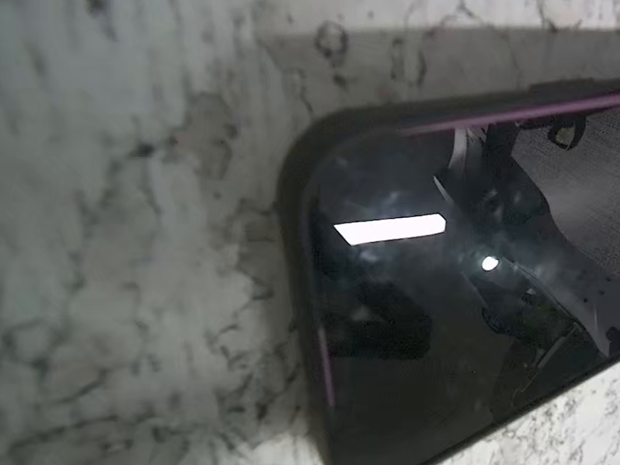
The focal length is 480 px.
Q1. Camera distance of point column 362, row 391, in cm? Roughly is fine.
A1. Roughly 9 cm.

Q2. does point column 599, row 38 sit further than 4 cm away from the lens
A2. Yes.

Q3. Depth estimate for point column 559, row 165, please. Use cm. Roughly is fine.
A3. Roughly 9 cm.

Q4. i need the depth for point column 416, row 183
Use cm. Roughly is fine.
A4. Roughly 8 cm.

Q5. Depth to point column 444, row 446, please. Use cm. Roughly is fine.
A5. Roughly 10 cm.

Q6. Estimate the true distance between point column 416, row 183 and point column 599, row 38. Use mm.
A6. Roughly 62 mm.

